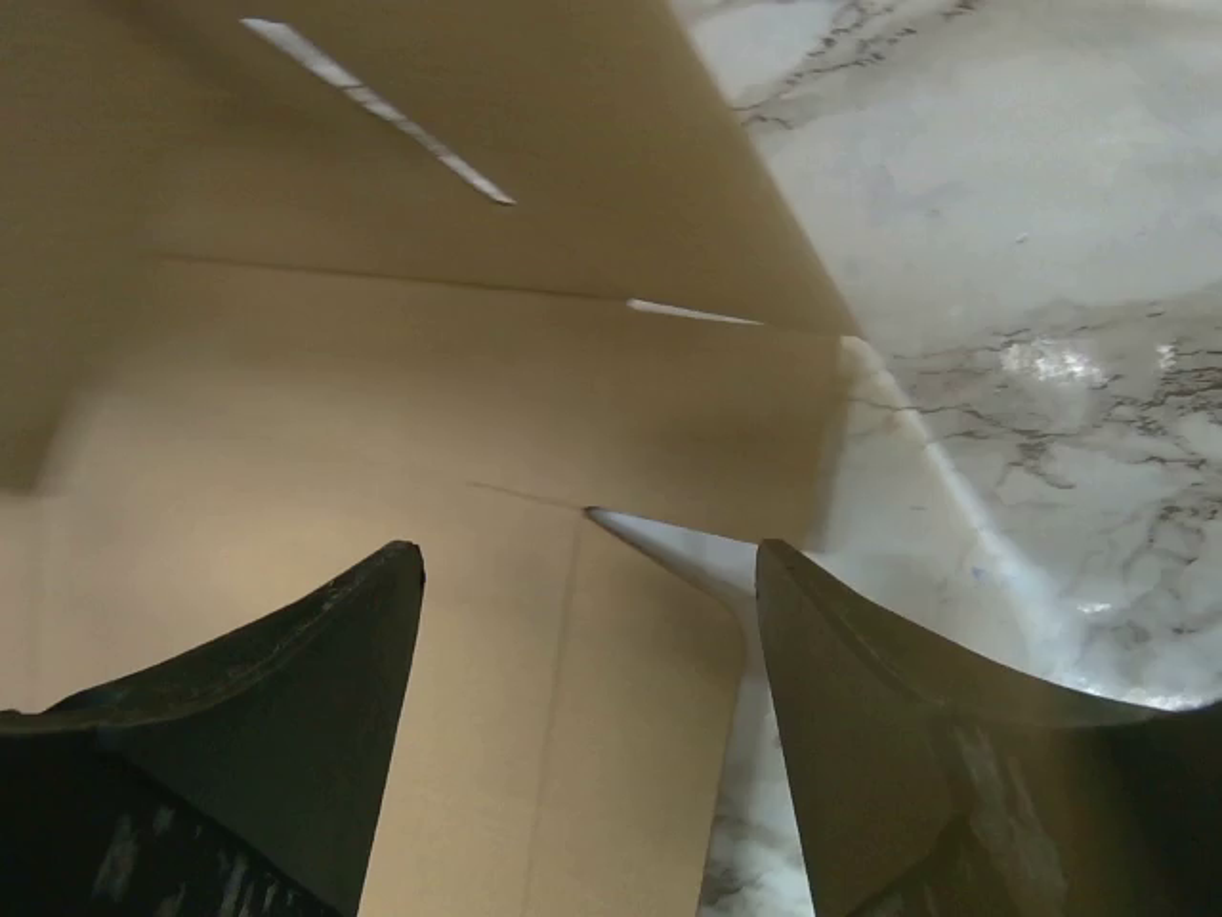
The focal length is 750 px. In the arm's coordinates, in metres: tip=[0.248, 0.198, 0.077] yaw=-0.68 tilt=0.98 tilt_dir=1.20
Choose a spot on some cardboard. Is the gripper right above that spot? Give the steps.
Cardboard: at (684, 421)
Spot straight below the gripper: (688, 541)
Offset right in the picture ~ 0.000 m
Offset up in the picture ~ 0.033 m
Picture right, in the arm's axes = (cos(yaw), sin(yaw)) = (cos(-0.68), sin(-0.68)) = (0.778, -0.629)
Picture up, in the arm's axes = (-sin(yaw), cos(yaw)) = (0.629, 0.778)
Move = offset right * picture right + offset up * picture up = 0.000 * (0.778, -0.629) + 0.033 * (0.629, 0.778) = (0.021, 0.026) m
Target = tip + move = (0.248, 0.198) + (0.021, 0.026) = (0.269, 0.224) m
Length of the move = sqrt(0.021**2 + 0.026**2) = 0.033 m
Lined up (within 0.02 m)? 0.033 >= 0.02, so no
